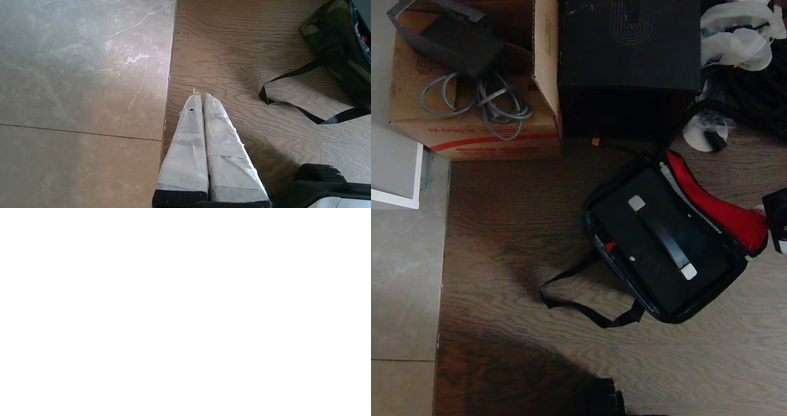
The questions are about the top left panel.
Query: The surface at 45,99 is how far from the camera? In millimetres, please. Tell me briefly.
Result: Roughly 578 millimeters from the viewpoint.
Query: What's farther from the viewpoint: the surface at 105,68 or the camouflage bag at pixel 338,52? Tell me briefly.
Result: Probably the surface at 105,68.
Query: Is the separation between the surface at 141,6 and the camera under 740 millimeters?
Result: yes
